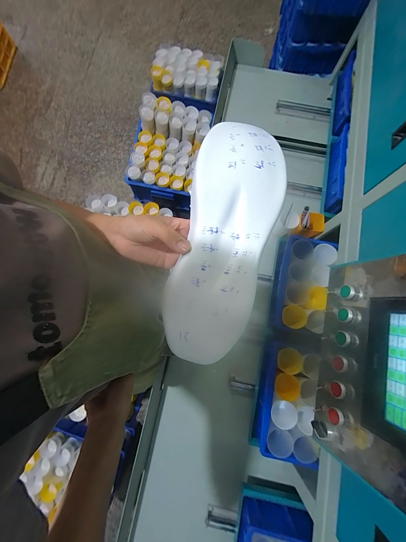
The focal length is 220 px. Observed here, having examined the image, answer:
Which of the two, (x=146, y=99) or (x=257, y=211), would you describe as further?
(x=146, y=99)

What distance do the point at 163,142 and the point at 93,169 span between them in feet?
2.21

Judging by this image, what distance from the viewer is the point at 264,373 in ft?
2.11

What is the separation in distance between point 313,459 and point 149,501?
1.592ft

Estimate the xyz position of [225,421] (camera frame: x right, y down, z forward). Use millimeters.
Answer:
(71, 475, 678)

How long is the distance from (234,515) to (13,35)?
271.6cm

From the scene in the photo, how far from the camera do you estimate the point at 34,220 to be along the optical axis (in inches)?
8.64

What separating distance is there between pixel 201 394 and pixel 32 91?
2.05 m

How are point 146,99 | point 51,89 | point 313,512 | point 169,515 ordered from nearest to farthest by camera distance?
1. point 313,512
2. point 169,515
3. point 146,99
4. point 51,89

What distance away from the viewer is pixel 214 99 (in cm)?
114.3

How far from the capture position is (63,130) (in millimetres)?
1397

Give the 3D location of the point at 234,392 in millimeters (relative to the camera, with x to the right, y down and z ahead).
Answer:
(99, 388, 688)

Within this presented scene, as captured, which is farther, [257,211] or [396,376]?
[396,376]

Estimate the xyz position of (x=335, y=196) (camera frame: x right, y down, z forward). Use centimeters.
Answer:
(40.4, -22.5, 65.7)

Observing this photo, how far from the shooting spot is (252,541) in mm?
499

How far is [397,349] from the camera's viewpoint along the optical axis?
1.016 feet

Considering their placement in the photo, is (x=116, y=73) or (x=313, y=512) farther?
(x=116, y=73)

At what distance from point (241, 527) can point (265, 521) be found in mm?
60

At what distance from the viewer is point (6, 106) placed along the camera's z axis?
1.37 m

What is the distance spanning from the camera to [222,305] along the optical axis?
0.24 meters

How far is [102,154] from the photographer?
1.40 meters

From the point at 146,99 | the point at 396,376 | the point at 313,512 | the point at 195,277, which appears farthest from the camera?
the point at 146,99

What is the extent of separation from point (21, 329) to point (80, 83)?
1.91 m
